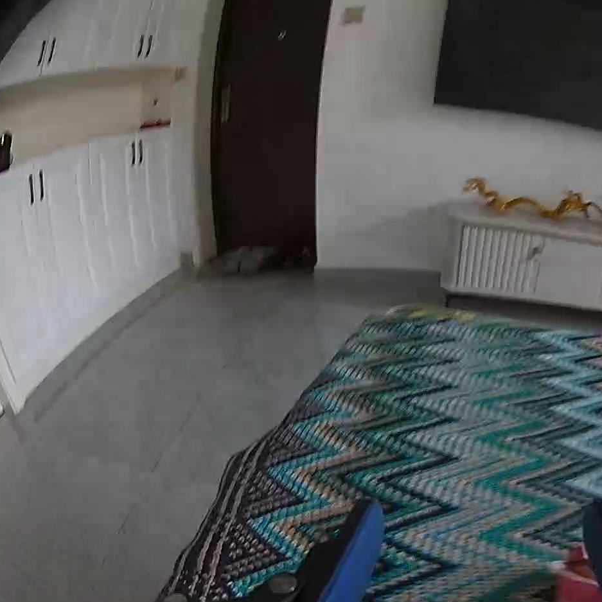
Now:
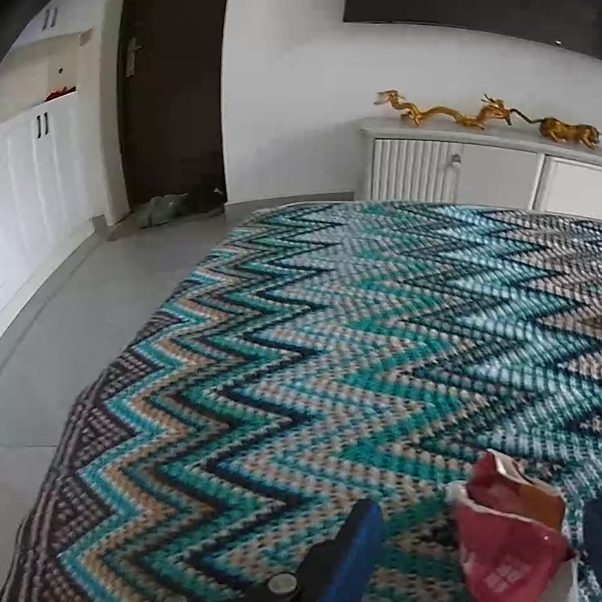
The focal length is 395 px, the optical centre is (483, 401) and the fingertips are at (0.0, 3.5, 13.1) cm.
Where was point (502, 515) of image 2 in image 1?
[590, 583]
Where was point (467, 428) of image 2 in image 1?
[565, 525]
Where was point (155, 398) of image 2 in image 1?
[320, 475]
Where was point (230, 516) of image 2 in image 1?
[397, 572]
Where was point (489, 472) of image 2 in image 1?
[579, 557]
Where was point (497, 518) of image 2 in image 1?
[588, 584]
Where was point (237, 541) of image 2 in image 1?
[402, 589]
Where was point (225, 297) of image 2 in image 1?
[370, 397]
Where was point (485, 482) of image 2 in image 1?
[576, 563]
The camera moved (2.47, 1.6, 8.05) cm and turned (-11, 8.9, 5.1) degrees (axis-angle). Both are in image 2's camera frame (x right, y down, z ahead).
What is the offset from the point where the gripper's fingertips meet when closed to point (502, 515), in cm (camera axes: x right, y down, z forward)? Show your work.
In image 1: (590, 583)
Lens distortion: too large to triangulate
Depth: about 11.3 cm
Right of the camera = (x - centre x) * depth / focal length = (502 - 483) * 11.3 / 395 = 0.5 cm
Down from the camera = (y - centre y) * depth / focal length = (515 - 401) * 11.3 / 395 = 3.3 cm
From the fingertips = (right, down, depth) - fingertips = (0.5, 3.3, 11.3) - (0.0, 3.5, 13.1) = (0.5, -0.2, -1.8) cm
Would the fingertips close on that exact spot? yes
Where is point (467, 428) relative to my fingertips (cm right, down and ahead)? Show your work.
In image 1: (565, 525)
Lens distortion: too large to triangulate
Depth: about 17.0 cm
Right of the camera = (x - centre x) * depth / focal length = (467 - 483) * 17.0 / 395 = -0.7 cm
Down from the camera = (y - centre y) * depth / focal length = (428 - 401) * 17.0 / 395 = 1.2 cm
From the fingertips = (right, down, depth) - fingertips = (-0.7, 1.2, 17.0) - (0.0, 3.5, 13.1) = (-0.7, -2.3, 3.9) cm
Would the fingertips close on that exact spot? no
